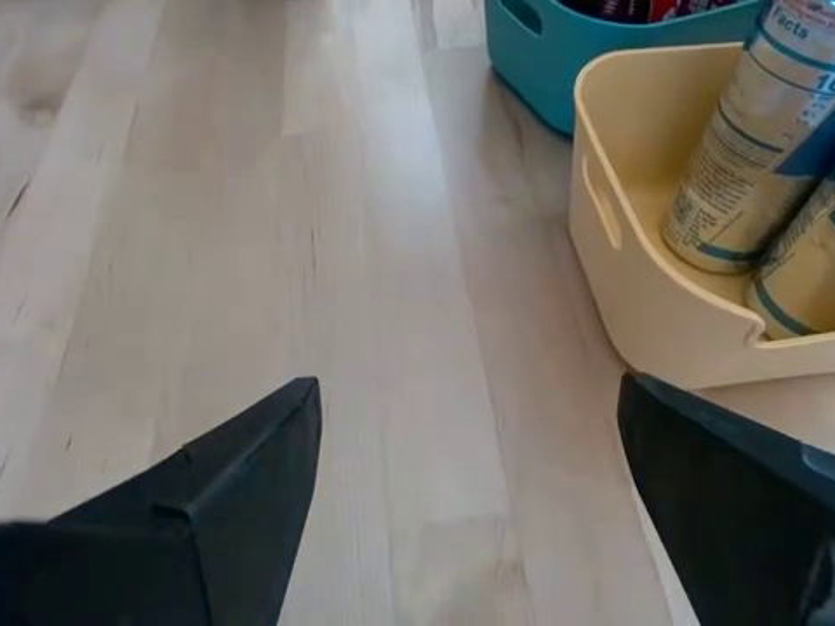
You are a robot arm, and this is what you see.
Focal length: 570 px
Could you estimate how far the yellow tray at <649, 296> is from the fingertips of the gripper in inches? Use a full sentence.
The gap from the gripper tips to the yellow tray at <649, 296> is around 4.6 inches.

